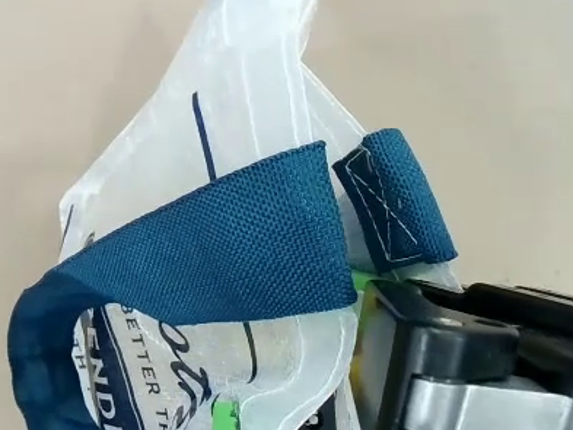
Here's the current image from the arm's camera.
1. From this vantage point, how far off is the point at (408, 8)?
49.8 cm
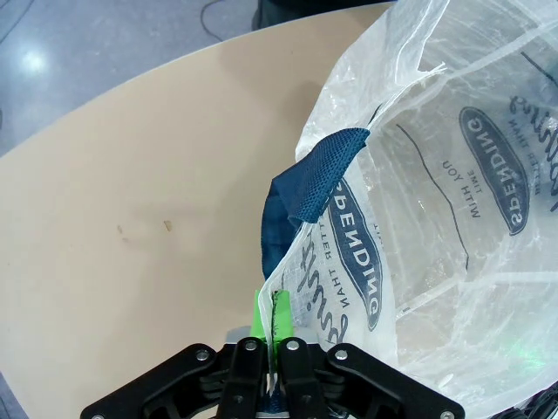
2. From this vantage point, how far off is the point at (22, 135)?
112.6 cm
